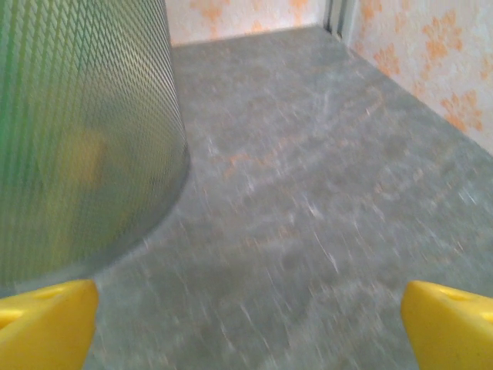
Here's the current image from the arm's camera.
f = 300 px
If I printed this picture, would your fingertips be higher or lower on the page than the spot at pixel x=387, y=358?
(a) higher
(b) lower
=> (a) higher
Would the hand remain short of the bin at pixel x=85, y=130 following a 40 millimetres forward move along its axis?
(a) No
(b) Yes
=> (b) Yes
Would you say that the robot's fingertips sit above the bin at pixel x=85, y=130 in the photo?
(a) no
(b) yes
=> (a) no
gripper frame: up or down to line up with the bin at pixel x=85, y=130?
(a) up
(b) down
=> (a) up
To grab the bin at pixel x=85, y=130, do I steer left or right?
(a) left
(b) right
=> (a) left
